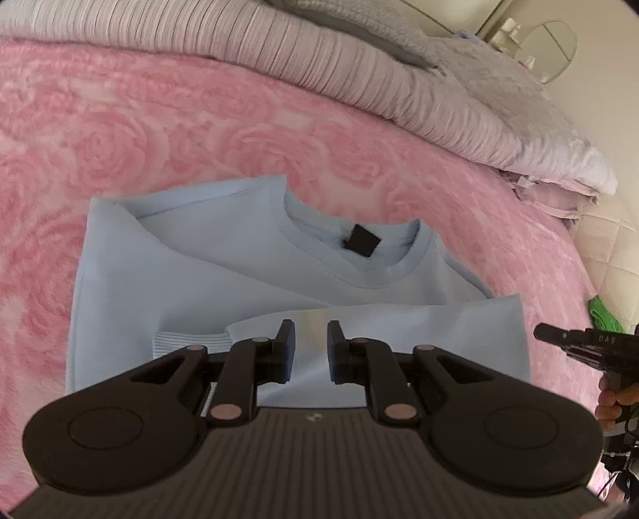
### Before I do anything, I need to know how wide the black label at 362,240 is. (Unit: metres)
roughly 0.028 m

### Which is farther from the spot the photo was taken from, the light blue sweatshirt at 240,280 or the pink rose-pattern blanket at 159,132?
The pink rose-pattern blanket, by depth.

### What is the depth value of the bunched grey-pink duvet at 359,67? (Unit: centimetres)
Around 40.1 cm.

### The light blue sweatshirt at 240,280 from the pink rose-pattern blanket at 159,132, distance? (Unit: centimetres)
Around 18.3 cm, point to point.

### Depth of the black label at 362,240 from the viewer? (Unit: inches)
11.0 in or so.

